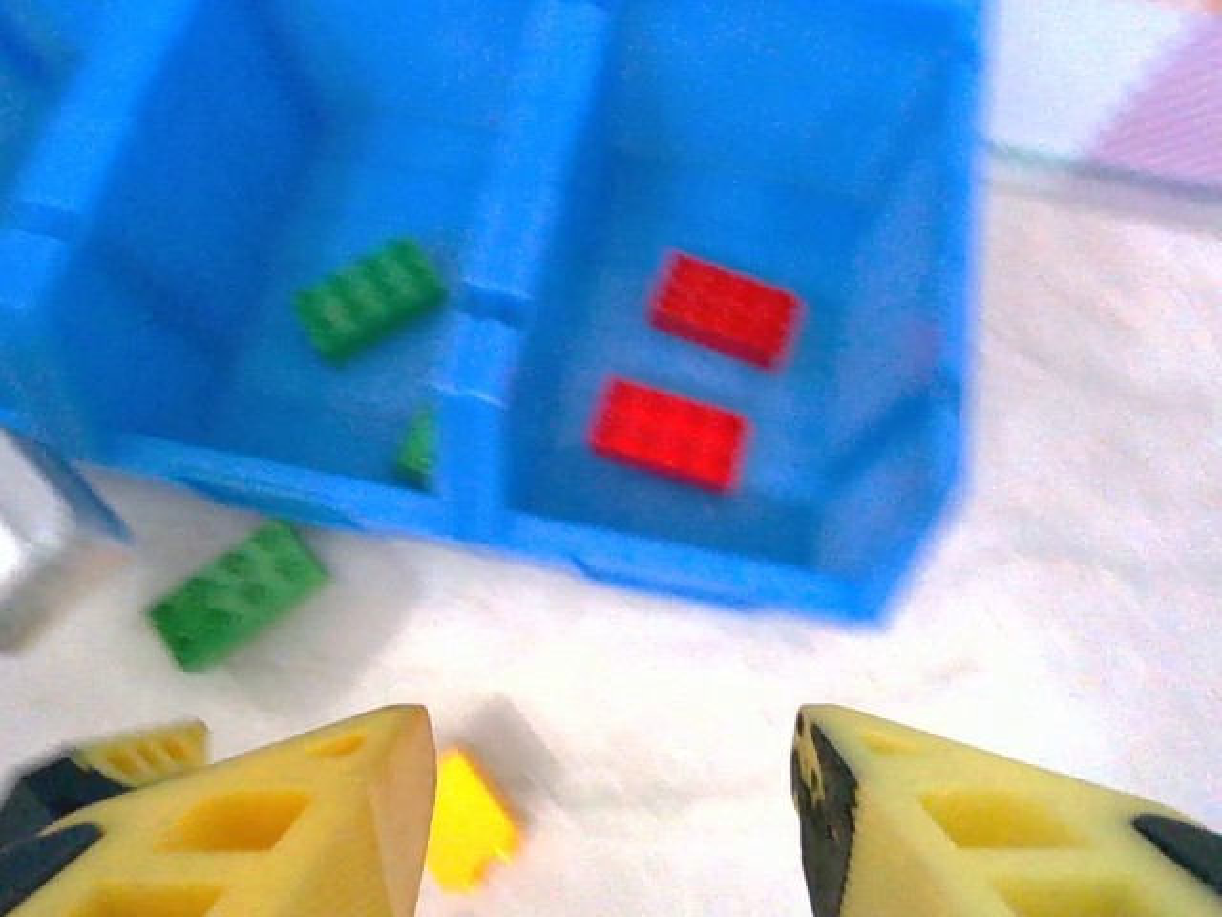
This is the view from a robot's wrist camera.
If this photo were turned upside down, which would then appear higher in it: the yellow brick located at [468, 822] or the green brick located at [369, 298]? The yellow brick.
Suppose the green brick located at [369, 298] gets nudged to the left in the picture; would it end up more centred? No.
